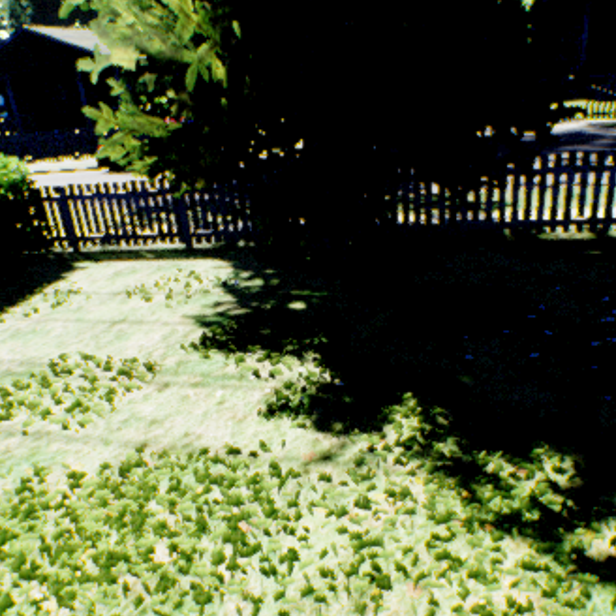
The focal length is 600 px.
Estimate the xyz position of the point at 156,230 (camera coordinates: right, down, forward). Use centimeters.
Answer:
(-325, -160, 1282)

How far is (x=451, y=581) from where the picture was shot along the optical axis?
11.3 feet

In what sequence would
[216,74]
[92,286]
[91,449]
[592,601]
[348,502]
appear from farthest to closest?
[92,286] → [216,74] → [91,449] → [348,502] → [592,601]

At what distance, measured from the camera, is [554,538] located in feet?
12.3

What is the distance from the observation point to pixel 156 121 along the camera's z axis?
8.67 m

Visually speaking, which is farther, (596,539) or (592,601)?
(596,539)

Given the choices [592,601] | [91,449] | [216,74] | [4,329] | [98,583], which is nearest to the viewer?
[592,601]

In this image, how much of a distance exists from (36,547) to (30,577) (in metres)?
0.32

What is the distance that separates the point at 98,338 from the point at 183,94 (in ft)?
10.4

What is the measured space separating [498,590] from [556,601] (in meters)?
0.31

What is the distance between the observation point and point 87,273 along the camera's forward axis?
10.5m

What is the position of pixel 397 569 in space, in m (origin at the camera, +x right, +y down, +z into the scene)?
(0.54, 1.62, 3.59)

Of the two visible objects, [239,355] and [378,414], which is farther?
[239,355]

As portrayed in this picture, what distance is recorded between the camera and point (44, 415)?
569 cm

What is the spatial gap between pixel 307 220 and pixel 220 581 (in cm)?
573

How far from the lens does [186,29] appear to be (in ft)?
19.6

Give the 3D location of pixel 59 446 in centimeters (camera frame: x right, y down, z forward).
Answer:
(-226, 126, 525)

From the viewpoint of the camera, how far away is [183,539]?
398cm

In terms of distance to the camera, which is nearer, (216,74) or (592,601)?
(592,601)

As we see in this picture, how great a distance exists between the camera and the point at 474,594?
3400mm

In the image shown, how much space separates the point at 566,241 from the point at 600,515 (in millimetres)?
6600

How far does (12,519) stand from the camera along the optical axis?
14.2ft

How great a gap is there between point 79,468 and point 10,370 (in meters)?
2.62
